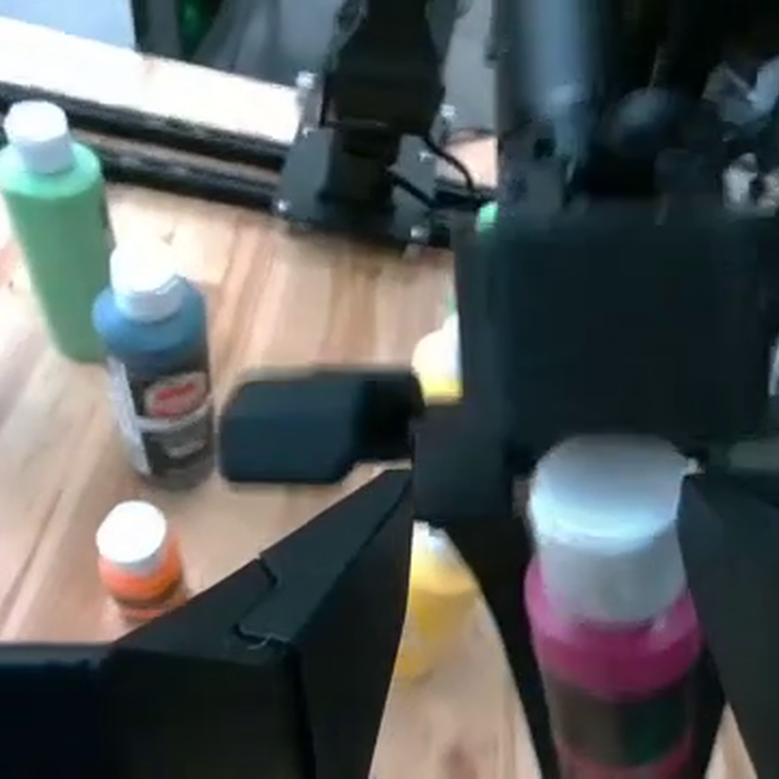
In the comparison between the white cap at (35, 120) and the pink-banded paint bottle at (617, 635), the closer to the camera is the pink-banded paint bottle.
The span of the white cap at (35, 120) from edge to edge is 2.6 centimetres.
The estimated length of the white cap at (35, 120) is 4.0 centimetres.
